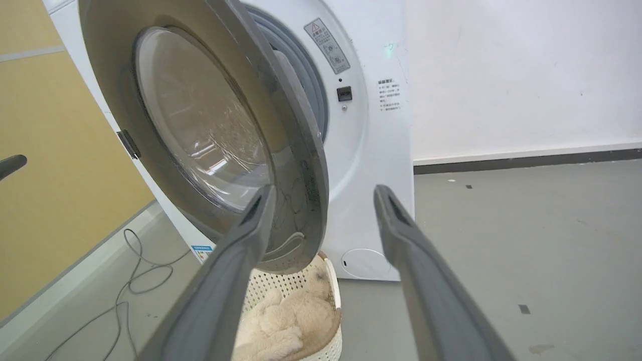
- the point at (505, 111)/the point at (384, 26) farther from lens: the point at (505, 111)
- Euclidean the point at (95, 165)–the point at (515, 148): 158.0 cm
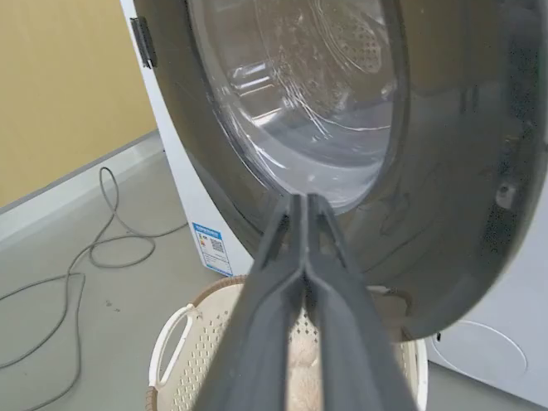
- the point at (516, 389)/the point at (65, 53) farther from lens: the point at (65, 53)
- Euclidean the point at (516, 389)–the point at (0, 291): 97.3 cm
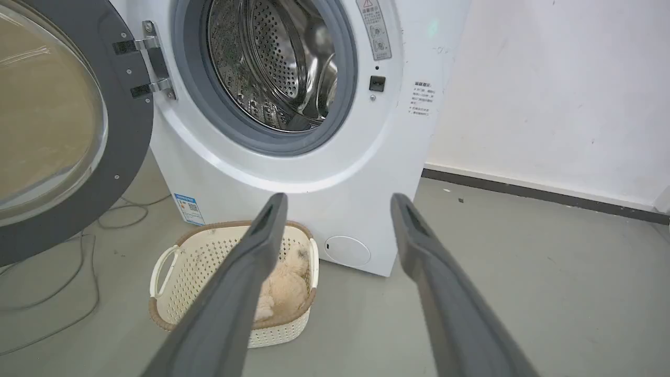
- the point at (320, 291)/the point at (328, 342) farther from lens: the point at (320, 291)
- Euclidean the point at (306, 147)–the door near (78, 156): 36.2 cm
